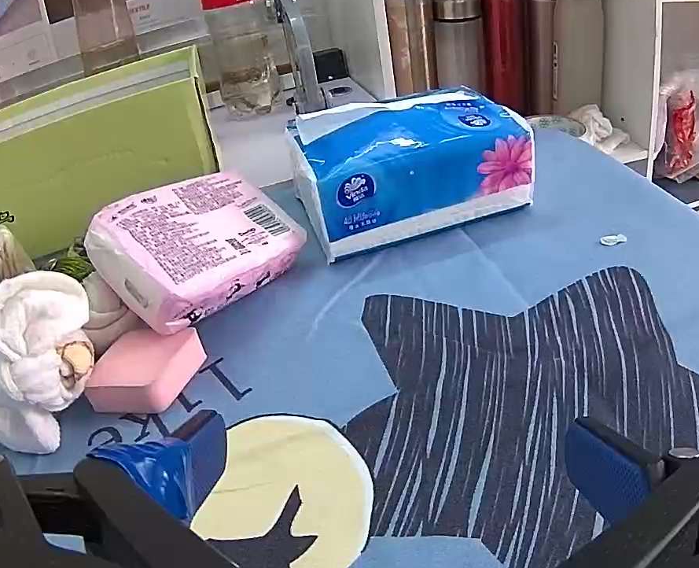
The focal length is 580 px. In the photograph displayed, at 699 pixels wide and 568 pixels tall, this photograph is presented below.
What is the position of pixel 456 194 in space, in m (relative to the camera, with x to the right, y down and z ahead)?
(0.061, -0.052, 0.333)

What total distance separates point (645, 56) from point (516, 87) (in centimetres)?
18.0

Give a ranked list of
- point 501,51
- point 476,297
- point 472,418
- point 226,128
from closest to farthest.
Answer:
1. point 472,418
2. point 476,297
3. point 226,128
4. point 501,51

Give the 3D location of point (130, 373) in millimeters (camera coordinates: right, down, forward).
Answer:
(-103, 42, 260)

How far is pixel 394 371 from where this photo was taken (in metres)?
0.261

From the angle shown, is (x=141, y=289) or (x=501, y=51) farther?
(x=501, y=51)

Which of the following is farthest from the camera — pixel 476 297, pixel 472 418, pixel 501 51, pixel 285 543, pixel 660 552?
pixel 501 51

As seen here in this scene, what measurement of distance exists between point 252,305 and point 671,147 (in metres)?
0.633

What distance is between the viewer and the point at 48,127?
336mm

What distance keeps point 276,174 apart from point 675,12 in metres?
0.735

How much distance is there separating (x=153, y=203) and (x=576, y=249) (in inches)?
9.11

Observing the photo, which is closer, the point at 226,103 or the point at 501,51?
the point at 226,103

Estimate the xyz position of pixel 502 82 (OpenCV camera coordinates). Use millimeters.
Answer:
(193, -259, 703)

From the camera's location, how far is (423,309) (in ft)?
0.964

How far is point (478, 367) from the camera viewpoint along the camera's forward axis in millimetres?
254

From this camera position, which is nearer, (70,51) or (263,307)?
(263,307)

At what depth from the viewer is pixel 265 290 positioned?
1.083ft

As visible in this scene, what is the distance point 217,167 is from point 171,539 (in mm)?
343

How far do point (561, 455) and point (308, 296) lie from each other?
0.528 feet

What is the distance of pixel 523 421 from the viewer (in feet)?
0.740

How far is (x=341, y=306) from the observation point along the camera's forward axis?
0.306 m

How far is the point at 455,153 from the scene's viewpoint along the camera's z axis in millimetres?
319

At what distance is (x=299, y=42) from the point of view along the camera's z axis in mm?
452
